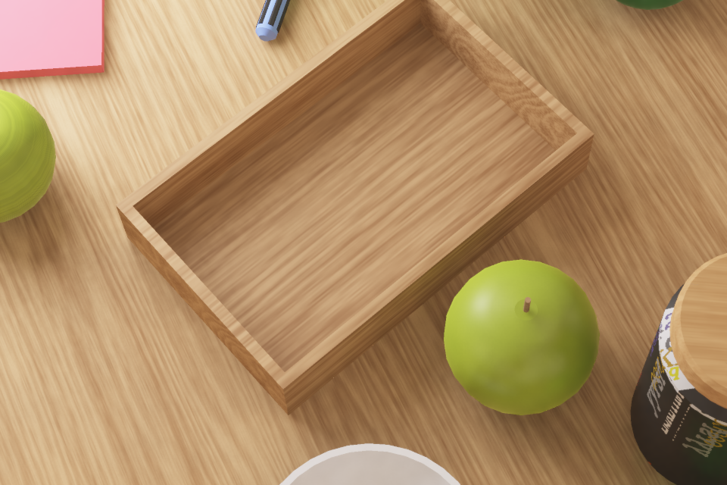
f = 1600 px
Q: distance from camera to the point at (285, 411) (centimeters)? Answer in JSON.
A: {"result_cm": 69.9}
Q: Is the point at (666, 70) set back farther from the camera than the point at (537, 368)? Answer in JSON.
A: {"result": true}
Q: What is the depth value of the tray at (354, 192) (centimeters)? Answer in JSON.
A: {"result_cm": 74.2}
